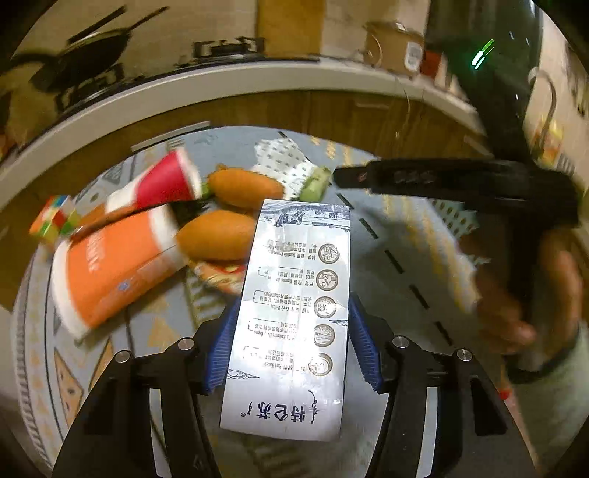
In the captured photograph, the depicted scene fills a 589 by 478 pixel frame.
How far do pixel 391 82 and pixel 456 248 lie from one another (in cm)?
50.5

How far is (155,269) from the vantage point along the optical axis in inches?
5.34

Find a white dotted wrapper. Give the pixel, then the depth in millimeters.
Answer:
[287, 166], 240 millimeters

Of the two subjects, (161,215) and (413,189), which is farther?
(161,215)

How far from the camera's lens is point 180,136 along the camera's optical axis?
308 mm

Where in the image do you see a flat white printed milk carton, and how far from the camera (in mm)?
[291, 316], 102 mm

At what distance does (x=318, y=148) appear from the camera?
0.298 metres

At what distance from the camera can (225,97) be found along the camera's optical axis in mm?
316

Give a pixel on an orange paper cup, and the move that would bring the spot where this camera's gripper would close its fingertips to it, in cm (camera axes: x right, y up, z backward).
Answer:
(110, 268), offset (-12.5, 1.7, 1.4)

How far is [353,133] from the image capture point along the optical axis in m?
0.558

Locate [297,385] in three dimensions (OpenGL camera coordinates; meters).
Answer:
(0.001, -0.060, -0.082)

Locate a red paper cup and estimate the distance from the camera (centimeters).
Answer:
[162,184], 14.9 centimeters

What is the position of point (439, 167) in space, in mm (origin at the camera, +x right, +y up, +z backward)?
(64, 34, -81)

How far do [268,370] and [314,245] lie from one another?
2.73 inches

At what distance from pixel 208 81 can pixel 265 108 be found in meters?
0.133

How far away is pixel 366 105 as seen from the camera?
1.609 ft

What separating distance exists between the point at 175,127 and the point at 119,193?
0.780 ft

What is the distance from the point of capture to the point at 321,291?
0.357 feet

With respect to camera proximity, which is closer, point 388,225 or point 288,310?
point 288,310

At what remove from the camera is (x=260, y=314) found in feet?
0.338

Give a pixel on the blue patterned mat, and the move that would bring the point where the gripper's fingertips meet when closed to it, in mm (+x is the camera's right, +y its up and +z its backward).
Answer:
(387, 235), offset (91, 42, -78)

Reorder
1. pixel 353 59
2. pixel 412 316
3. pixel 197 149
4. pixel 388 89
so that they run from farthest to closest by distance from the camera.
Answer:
pixel 353 59, pixel 388 89, pixel 197 149, pixel 412 316
